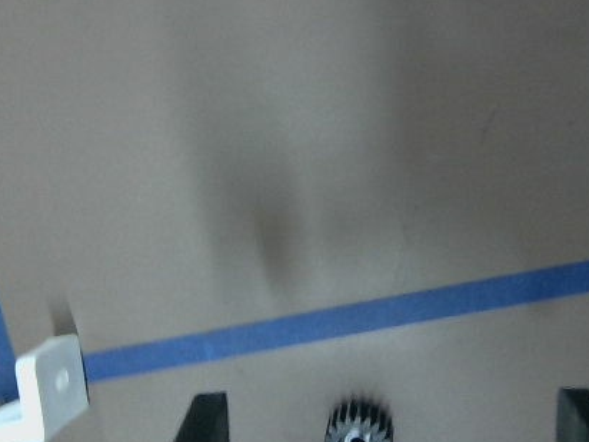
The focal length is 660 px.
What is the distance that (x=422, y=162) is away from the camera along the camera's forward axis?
0.196m

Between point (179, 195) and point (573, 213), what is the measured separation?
0.394ft

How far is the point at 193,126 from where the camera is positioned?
8.03 inches

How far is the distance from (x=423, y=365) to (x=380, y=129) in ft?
0.247

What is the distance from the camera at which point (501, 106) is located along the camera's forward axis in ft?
0.619

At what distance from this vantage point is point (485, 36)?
185 mm

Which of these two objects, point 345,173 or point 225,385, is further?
point 225,385

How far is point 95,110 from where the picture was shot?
207 mm

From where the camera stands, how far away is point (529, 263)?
19.8cm

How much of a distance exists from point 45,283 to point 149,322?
3.6 cm

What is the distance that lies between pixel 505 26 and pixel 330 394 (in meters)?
0.125

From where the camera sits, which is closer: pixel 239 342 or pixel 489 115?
pixel 489 115

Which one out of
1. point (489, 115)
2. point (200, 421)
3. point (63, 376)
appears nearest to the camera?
point (200, 421)

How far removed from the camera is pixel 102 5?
0.656 feet

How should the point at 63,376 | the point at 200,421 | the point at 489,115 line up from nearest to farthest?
the point at 200,421 < the point at 489,115 < the point at 63,376

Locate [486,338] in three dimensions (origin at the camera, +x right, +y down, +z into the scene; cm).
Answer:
(5.9, 3.6, 20.4)

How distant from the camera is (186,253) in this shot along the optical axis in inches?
8.39

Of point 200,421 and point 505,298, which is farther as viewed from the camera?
point 505,298

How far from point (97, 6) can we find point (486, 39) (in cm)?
11.6

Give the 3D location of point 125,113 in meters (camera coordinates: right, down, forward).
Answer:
(-0.052, -0.033, 0.206)

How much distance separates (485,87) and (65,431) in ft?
0.580

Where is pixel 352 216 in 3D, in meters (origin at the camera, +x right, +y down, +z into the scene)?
(0.018, -0.001, 0.203)

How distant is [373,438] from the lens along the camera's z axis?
0.207 metres
